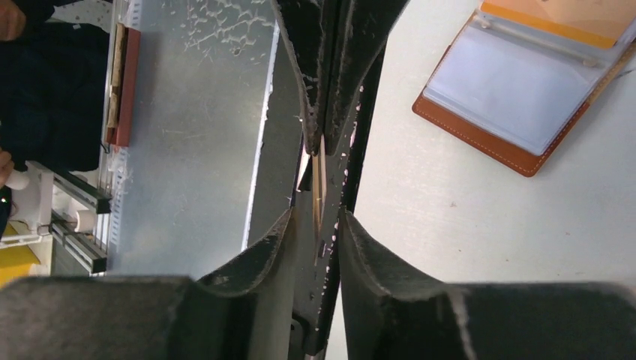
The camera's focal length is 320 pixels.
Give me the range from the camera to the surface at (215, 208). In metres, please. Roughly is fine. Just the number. 0.43
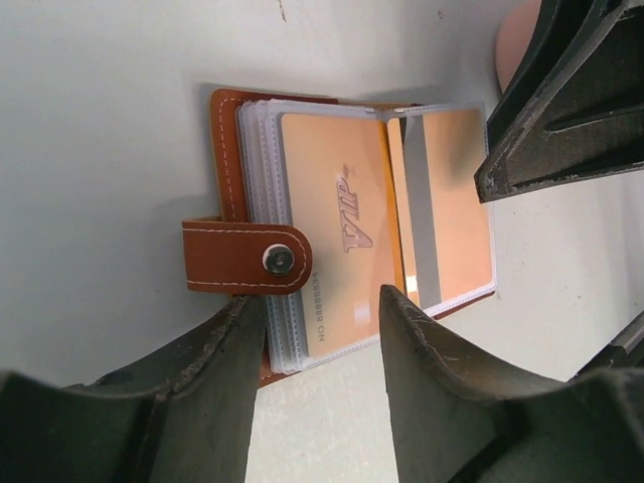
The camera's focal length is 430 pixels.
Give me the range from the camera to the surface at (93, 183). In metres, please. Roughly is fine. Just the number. 0.12
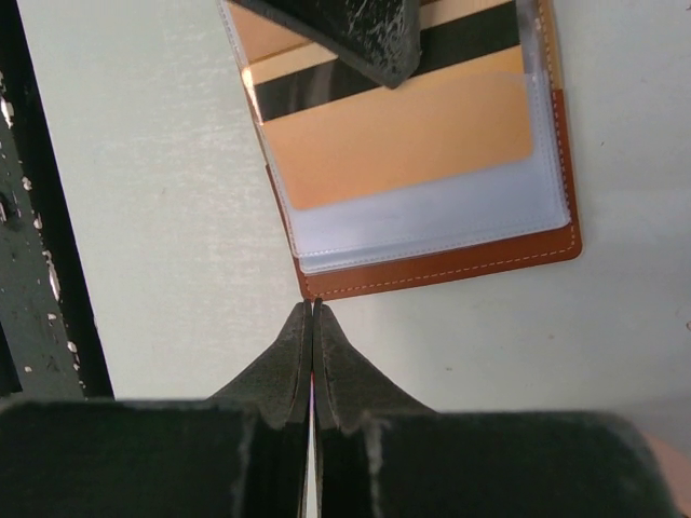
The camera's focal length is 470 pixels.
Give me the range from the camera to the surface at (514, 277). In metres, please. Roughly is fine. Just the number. 0.18
